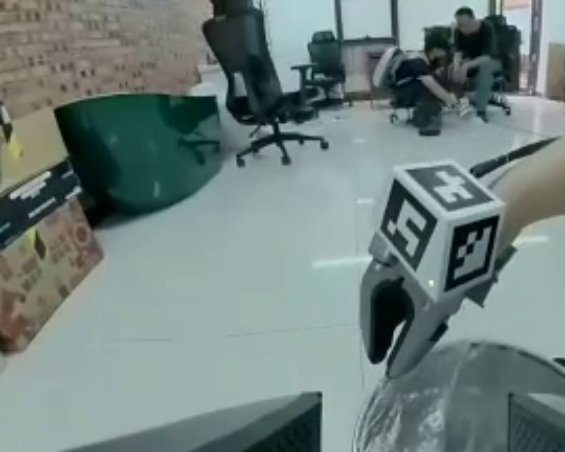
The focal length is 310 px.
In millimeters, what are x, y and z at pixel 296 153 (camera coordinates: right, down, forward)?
(89, -547, 2448)

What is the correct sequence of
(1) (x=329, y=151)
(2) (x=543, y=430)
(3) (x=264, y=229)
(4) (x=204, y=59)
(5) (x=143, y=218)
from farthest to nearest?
(4) (x=204, y=59) → (1) (x=329, y=151) → (5) (x=143, y=218) → (3) (x=264, y=229) → (2) (x=543, y=430)

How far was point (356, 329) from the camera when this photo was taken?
2.502 feet

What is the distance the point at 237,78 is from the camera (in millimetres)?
2096

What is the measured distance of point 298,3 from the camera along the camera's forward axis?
434.0cm

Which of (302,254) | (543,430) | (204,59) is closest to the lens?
(543,430)

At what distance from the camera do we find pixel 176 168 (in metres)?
1.993

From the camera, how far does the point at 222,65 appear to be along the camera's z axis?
209.3 centimetres

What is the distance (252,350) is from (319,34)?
477.5 centimetres

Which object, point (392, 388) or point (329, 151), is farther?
point (329, 151)

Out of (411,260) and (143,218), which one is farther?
(143,218)

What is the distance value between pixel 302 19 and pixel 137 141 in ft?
12.558

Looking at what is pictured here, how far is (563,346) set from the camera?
49.1 cm

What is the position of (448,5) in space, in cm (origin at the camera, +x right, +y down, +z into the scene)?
(221.7, -349.5, 385.3)

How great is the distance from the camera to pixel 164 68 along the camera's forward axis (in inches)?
113.78

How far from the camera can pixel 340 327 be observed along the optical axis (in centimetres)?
78.9

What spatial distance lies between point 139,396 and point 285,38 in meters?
4.986

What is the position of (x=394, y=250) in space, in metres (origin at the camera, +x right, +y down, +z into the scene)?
(0.083, 0.018, 0.228)

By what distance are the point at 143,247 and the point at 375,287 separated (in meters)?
1.450

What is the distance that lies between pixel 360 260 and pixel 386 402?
0.750 meters

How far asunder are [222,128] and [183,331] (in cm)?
202.7

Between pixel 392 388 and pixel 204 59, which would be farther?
pixel 204 59

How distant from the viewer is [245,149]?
2439mm
